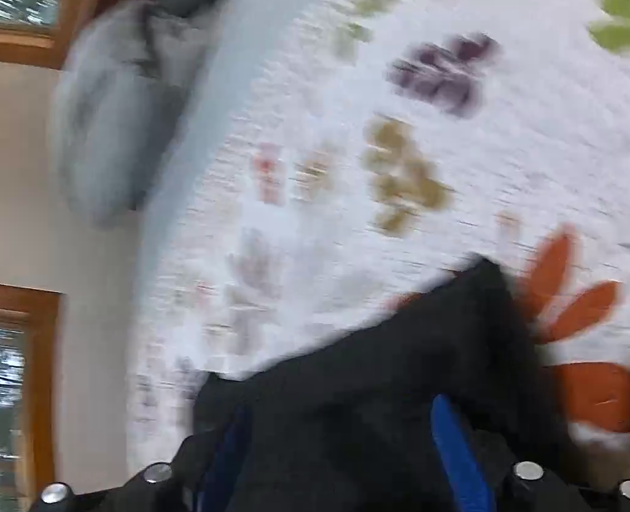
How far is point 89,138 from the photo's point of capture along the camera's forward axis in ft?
3.438

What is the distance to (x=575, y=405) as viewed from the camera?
0.121 m

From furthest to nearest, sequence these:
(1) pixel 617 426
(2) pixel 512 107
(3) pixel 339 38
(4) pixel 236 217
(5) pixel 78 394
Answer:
(5) pixel 78 394 → (4) pixel 236 217 → (3) pixel 339 38 → (2) pixel 512 107 → (1) pixel 617 426

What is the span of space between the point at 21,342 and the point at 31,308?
0.598 ft

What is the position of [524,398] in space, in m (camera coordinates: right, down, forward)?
(0.091, 0.060, 0.137)

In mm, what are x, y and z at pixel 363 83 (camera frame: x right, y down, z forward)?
(41, -155, 311)

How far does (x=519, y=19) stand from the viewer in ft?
0.571

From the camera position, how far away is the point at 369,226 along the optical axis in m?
0.270

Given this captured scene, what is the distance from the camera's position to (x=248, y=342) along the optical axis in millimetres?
455

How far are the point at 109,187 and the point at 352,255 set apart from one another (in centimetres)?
118.2

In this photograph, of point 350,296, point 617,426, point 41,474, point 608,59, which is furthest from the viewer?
point 41,474

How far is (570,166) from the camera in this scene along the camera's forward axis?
143 mm

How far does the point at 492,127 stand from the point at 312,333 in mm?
213

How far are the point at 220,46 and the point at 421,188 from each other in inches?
36.28

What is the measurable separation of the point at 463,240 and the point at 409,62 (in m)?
0.156

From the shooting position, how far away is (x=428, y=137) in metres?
0.230

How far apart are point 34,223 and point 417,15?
7.095 ft

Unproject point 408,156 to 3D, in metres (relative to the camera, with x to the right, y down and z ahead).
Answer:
(0.062, -0.068, 0.244)

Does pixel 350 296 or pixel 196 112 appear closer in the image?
pixel 350 296

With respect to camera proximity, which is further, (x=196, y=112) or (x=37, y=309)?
(x=37, y=309)

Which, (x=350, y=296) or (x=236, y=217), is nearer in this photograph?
(x=350, y=296)

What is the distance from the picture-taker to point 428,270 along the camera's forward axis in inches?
8.38

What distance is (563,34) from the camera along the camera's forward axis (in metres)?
0.147
